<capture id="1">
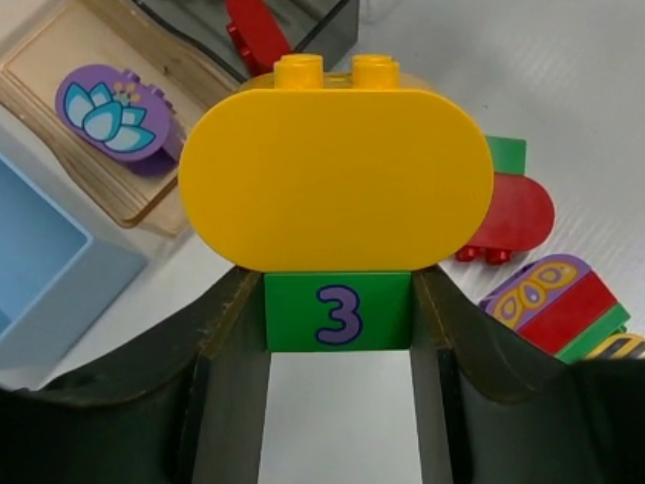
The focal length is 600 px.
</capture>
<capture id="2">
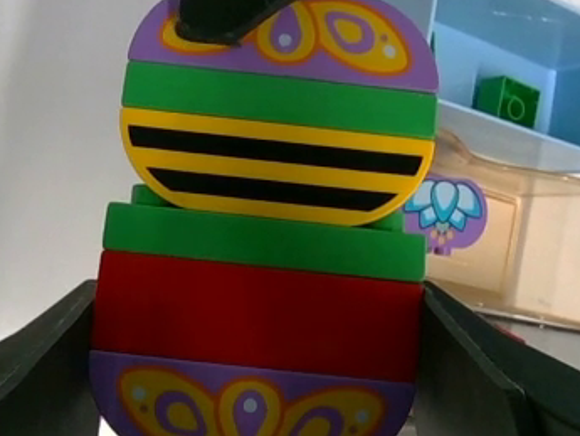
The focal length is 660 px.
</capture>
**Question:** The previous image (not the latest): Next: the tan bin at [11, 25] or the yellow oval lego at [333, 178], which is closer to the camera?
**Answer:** the yellow oval lego

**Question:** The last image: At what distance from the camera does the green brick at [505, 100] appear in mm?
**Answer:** 395 millimeters

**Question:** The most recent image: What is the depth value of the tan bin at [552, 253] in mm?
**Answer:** 406 millimeters

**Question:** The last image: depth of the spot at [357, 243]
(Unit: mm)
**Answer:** 127 millimeters

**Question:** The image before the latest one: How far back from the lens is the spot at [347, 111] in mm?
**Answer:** 114 millimeters

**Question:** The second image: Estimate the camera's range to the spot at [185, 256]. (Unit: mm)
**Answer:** 124 millimeters

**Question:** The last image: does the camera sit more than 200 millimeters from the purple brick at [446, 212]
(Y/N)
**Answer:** Y

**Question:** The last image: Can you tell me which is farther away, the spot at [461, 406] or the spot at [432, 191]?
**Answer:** the spot at [432, 191]

